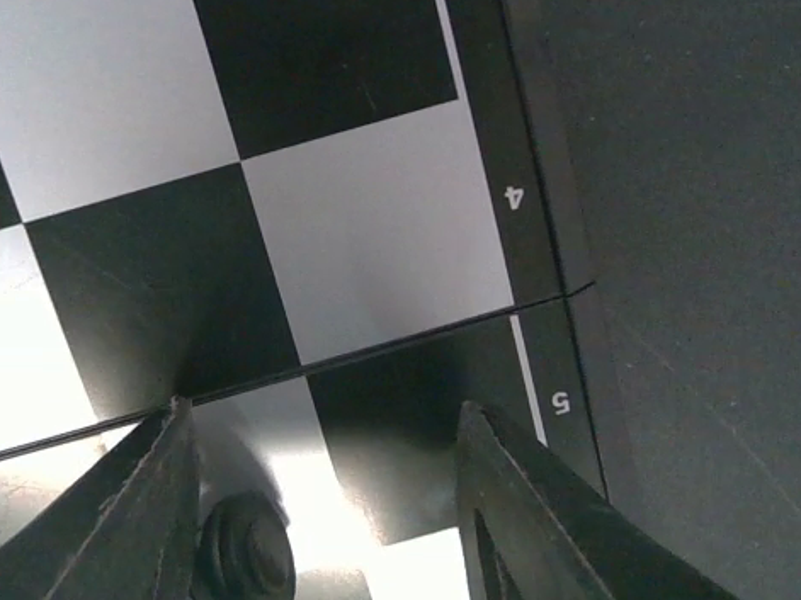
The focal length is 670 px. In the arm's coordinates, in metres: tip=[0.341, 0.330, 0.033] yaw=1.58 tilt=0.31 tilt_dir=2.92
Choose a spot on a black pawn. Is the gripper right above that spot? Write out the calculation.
Black pawn: at (245, 558)
Spot straight below the gripper: (324, 427)
Gap right in the picture: about -0.012 m
Gap up in the picture: about -0.015 m
Picture right, in the arm's axes = (cos(yaw), sin(yaw)) = (cos(1.58), sin(1.58)) = (-0.009, 1.000)
Picture up, in the arm's axes = (-sin(yaw), cos(yaw)) = (-1.000, -0.009)
Move = gap right * picture right + gap up * picture up = -0.012 * (-0.009, 1.000) + (-0.015) * (-1.000, -0.009) = (0.015, -0.012) m
New position = tip + move = (0.341, 0.330) + (0.015, -0.012) = (0.356, 0.318) m
Length of the move = sqrt(0.015^2 + (-0.012)^2) = 0.019 m
Lined up (within 0.02 m)? 0.019 < 0.02, so yes
